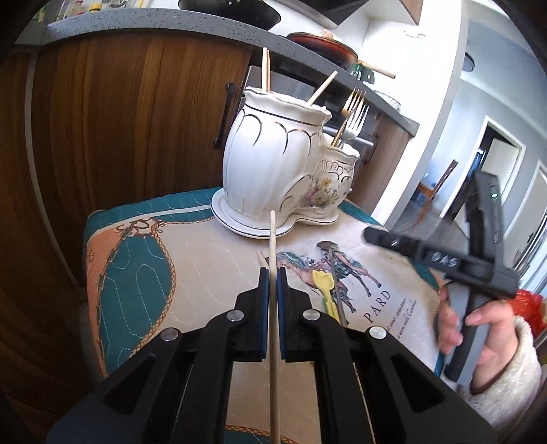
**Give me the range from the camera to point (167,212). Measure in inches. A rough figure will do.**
9 in

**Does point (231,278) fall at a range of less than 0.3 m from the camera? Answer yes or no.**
Yes

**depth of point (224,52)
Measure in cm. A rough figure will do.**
31 cm

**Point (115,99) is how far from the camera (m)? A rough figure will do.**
0.26 m

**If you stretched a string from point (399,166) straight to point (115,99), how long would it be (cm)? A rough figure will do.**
132 cm

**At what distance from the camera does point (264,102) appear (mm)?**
150 mm

